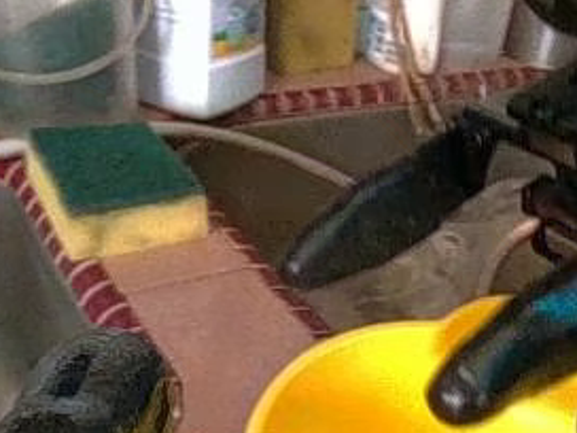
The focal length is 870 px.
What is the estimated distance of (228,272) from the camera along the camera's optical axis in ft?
1.327

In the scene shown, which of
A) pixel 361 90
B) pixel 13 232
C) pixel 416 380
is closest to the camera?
pixel 416 380

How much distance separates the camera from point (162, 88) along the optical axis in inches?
22.09

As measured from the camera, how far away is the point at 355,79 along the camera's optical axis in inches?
25.93

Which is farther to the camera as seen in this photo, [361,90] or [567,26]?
[361,90]

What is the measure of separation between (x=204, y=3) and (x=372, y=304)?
220 millimetres

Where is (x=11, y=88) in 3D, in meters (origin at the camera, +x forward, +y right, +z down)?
(0.478, -0.150, -0.069)

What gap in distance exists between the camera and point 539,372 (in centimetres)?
20.5

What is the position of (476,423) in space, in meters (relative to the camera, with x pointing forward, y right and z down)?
(0.205, 0.046, 0.051)

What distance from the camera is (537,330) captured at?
0.672ft

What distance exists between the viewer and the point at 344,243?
270 mm

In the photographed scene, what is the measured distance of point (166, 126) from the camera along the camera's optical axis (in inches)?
20.96

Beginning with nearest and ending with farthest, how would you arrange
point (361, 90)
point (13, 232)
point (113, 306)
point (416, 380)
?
point (416, 380) < point (113, 306) < point (13, 232) < point (361, 90)

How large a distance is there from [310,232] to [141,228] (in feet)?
0.527

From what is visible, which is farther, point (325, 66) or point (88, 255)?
point (325, 66)

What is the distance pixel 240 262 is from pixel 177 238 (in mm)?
34

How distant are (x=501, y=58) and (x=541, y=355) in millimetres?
558

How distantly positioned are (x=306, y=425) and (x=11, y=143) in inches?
12.83

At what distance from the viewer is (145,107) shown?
0.573 m

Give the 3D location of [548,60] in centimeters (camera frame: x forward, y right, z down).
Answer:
(72.0, 21.6, -12.9)

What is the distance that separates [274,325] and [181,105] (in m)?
0.234

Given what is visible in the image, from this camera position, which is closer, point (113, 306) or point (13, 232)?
point (113, 306)

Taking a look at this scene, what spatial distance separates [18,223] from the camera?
1.559 feet
